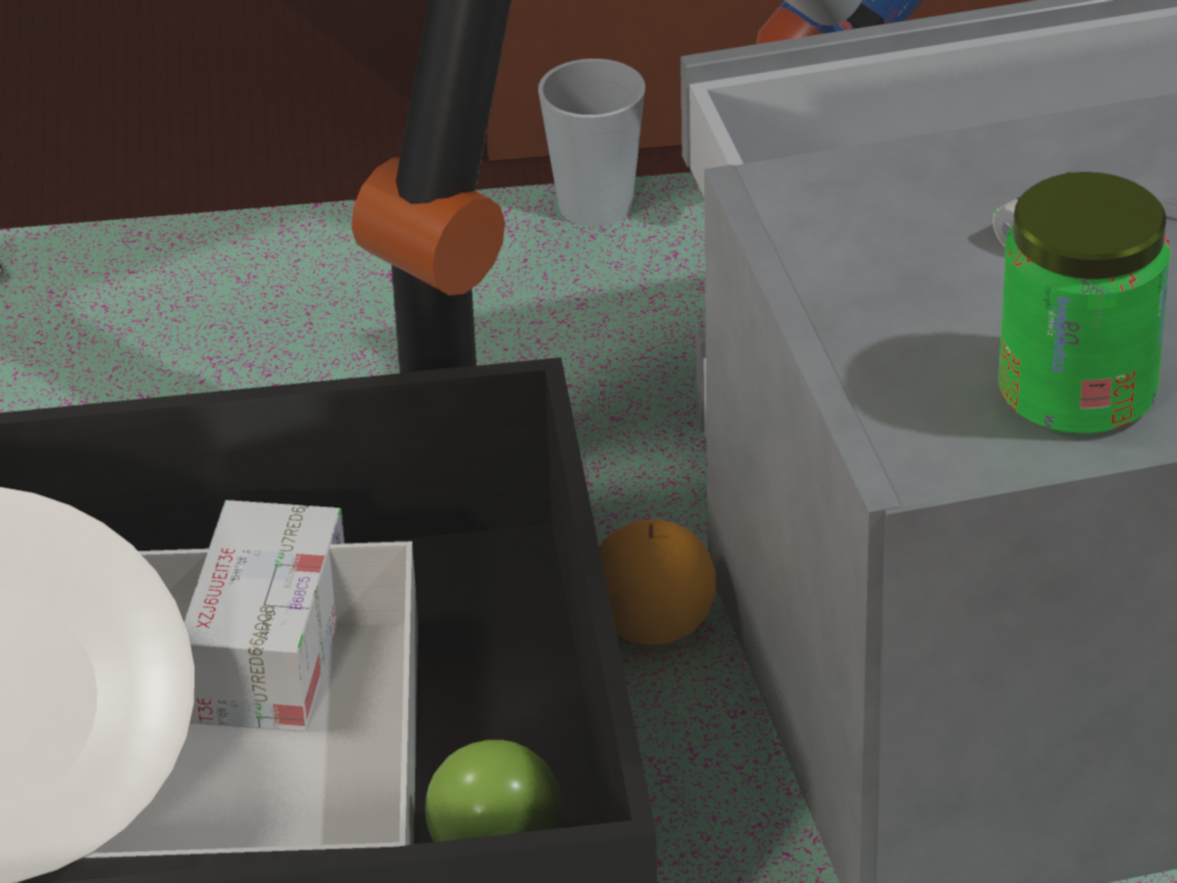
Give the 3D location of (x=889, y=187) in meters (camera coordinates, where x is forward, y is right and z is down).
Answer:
(1.997, 0.163, -0.138)

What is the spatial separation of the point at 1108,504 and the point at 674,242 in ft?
2.274

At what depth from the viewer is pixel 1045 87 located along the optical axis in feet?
7.193

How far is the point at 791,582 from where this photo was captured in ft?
6.493

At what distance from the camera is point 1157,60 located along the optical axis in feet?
7.219

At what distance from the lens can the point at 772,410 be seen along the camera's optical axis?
1.952 m

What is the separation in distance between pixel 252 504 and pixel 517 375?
0.172m

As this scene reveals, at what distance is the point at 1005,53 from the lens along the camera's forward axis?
2.170 metres

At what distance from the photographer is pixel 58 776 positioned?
1970mm

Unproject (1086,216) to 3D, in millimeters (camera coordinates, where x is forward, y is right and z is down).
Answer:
(1781, 241, -109)

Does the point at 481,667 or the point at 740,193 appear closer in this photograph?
the point at 740,193

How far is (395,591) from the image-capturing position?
2.139 m

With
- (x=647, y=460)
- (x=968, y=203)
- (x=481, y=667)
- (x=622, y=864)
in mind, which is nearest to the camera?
(x=622, y=864)

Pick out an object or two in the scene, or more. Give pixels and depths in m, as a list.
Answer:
- cup (592,137): 2.419 m
- box (263,615): 2.072 m

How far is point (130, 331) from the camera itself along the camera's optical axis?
2396 mm

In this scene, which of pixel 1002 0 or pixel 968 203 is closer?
pixel 968 203

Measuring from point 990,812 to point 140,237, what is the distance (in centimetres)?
82.2

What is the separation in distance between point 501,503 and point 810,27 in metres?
0.390
